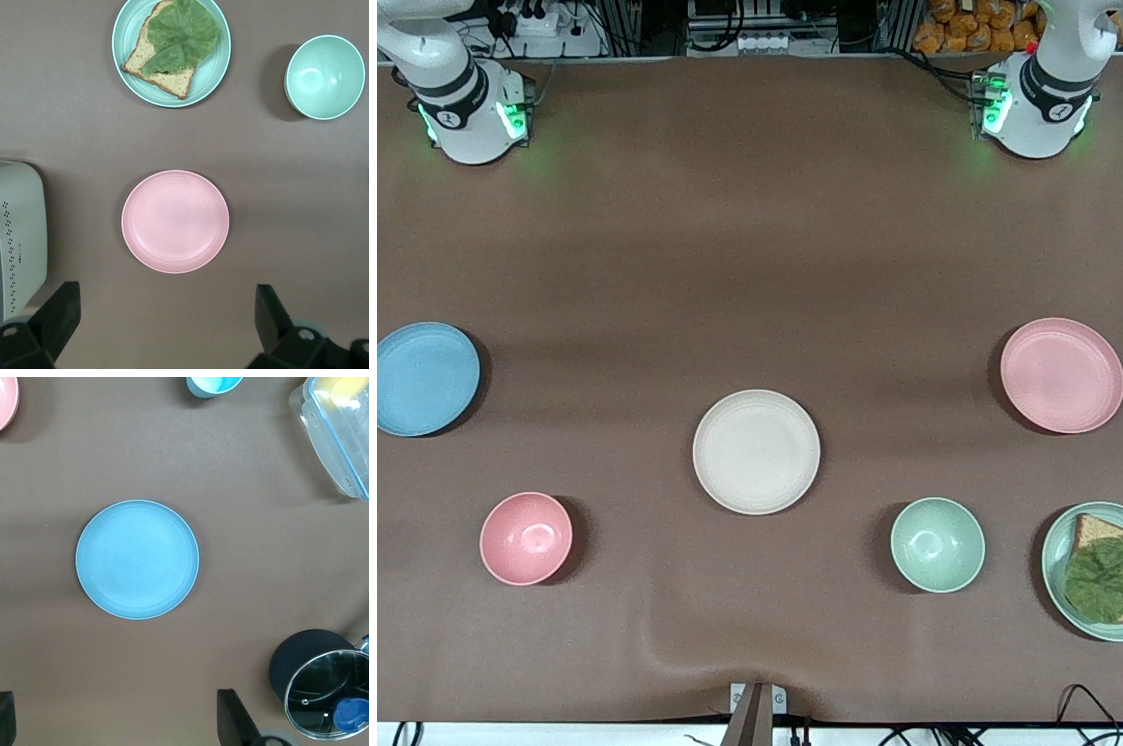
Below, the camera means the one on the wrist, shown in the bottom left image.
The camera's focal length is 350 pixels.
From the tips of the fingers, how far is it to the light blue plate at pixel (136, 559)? roughly 0.426 m
